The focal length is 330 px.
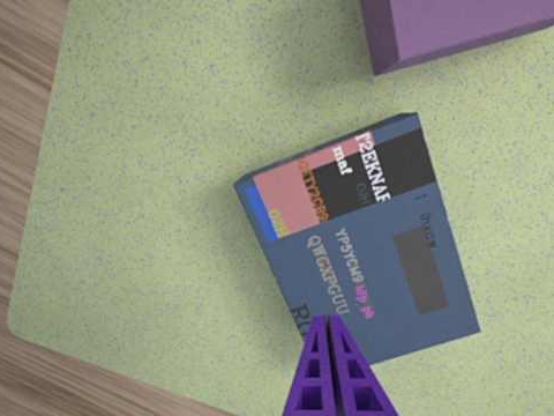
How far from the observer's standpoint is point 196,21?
213mm

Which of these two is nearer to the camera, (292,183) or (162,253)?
(292,183)

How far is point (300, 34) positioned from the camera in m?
0.209

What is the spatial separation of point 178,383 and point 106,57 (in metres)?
0.256

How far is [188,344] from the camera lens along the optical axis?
0.279 metres

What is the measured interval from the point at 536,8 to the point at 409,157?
8.4cm

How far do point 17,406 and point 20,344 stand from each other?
0.066 meters

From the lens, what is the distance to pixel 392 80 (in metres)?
0.210

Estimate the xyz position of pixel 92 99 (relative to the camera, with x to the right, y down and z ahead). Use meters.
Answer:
(-0.122, -0.072, 0.233)

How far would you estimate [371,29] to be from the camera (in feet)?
0.616

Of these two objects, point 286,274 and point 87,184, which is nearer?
point 286,274

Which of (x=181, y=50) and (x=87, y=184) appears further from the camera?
(x=87, y=184)

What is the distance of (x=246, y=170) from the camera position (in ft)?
0.772

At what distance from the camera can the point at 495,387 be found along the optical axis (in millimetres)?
262

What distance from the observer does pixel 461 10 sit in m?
0.142

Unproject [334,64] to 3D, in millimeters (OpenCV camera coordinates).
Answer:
(37, -92, 211)

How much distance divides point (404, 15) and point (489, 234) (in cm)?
16.6
